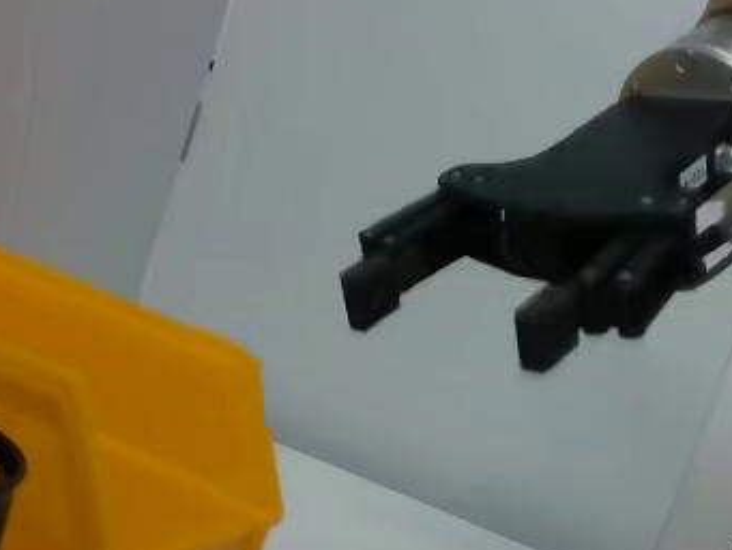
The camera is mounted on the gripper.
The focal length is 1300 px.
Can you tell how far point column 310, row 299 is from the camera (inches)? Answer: 36.8
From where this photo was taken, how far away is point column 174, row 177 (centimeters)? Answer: 95.3
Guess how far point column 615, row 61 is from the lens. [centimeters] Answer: 87.0
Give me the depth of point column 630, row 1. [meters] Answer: 0.866
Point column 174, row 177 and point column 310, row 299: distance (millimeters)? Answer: 135
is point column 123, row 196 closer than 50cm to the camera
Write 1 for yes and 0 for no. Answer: 0
